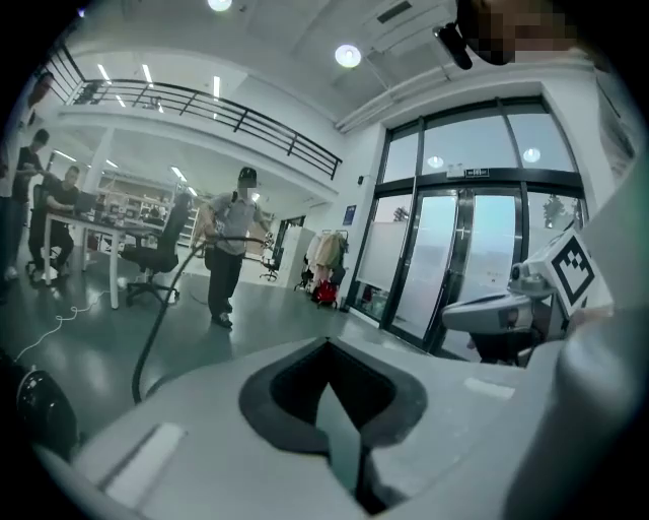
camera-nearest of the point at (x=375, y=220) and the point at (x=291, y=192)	The point at (x=375, y=220)
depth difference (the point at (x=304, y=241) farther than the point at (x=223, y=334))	8 feet
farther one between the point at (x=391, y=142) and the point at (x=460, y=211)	The point at (x=391, y=142)
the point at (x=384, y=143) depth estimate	9 feet
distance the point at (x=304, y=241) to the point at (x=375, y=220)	6 feet
